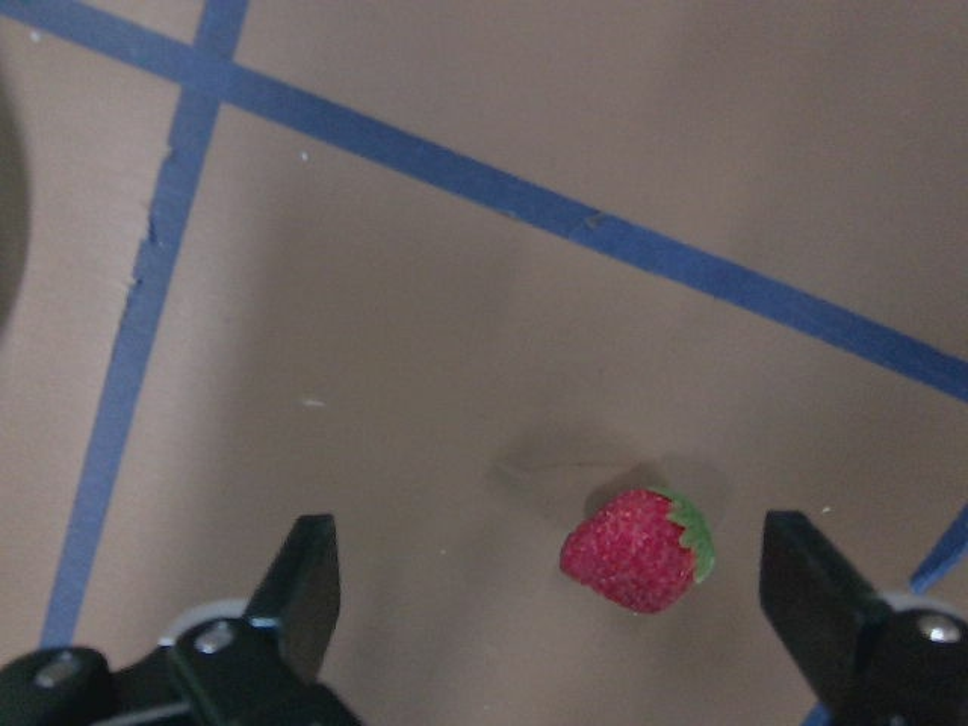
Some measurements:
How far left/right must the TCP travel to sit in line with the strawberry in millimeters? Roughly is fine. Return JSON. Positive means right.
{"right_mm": 25}

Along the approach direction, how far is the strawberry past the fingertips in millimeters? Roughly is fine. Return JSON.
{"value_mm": 22}

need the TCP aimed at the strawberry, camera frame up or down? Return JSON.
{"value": "down"}

